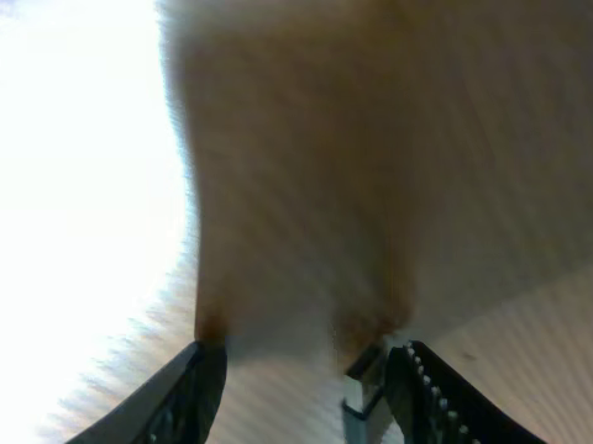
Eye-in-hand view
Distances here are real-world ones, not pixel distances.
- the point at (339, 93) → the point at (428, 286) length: 2.0 in
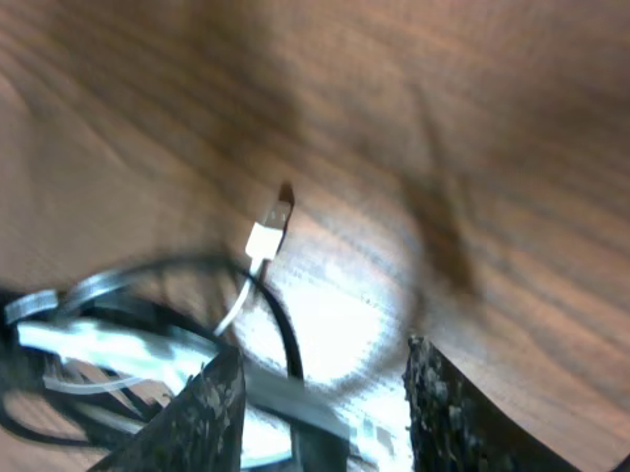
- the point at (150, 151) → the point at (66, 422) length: 6.8 in
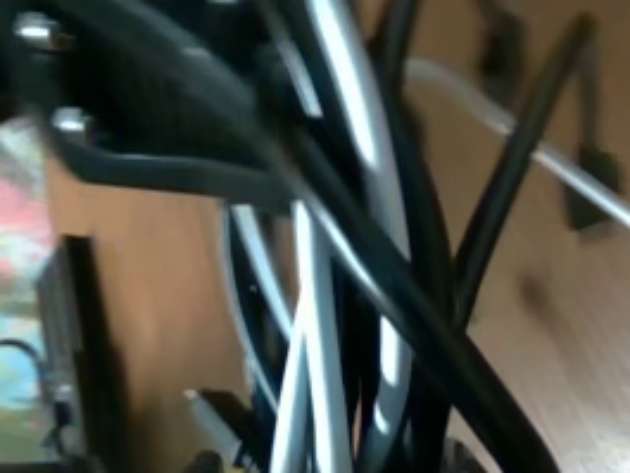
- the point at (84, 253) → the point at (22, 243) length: 22.6 in
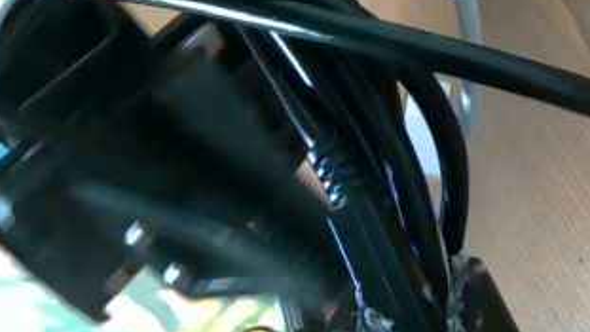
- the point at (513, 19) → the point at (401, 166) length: 8.2 in
